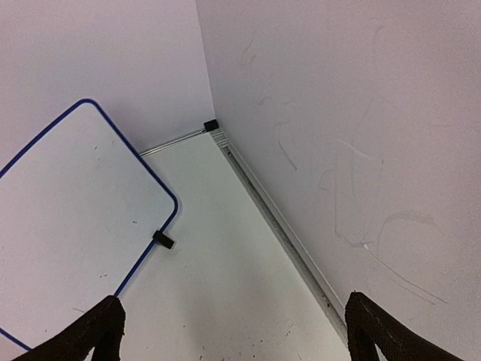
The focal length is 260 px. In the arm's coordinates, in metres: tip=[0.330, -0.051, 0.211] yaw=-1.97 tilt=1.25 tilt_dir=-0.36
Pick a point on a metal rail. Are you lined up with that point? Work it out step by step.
Metal rail: at (278, 226)
Spot straight below the gripper: (260, 358)
Error right in the picture ≈ 0.034 m
Error up in the picture ≈ 0.184 m
Picture right, in the arm's axes = (cos(yaw), sin(yaw)) = (cos(-1.97), sin(-1.97)) = (-0.389, -0.921)
Picture up, in the arm's axes = (-sin(yaw), cos(yaw)) = (0.921, -0.389)
Move = error right · picture right + error up · picture up = 0.034 · (-0.389, -0.921) + 0.184 · (0.921, -0.389) = (0.156, -0.103) m
New position = tip + move = (0.330, -0.051) + (0.156, -0.103) = (0.486, -0.154) m
Length of the move = √(0.156² + (-0.103)²) = 0.187 m
Lined up (within 0.02 m)? 0.187 ≥ 0.02, so no
